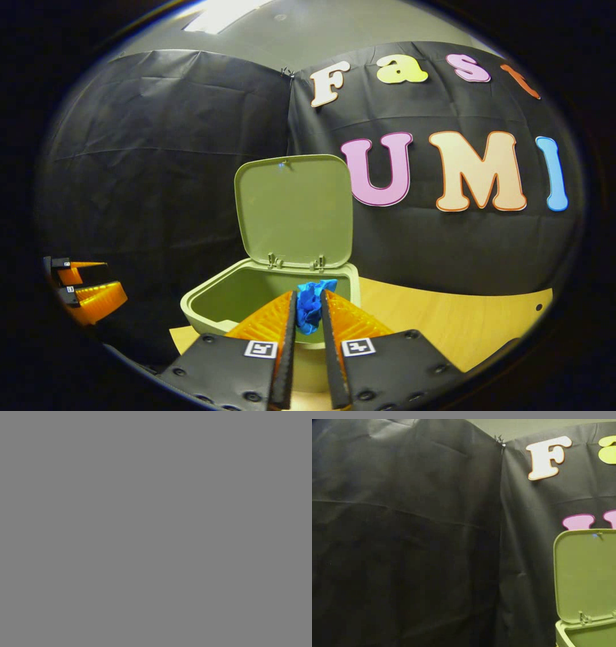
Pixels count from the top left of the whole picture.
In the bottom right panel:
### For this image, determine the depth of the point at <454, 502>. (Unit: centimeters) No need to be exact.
I'd estimate 74 centimeters.

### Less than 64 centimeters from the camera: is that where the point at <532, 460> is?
No

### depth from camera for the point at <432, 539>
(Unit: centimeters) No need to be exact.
Looks like 62 centimeters.

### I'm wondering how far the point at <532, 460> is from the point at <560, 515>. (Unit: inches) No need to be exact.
Approximately 17 inches.

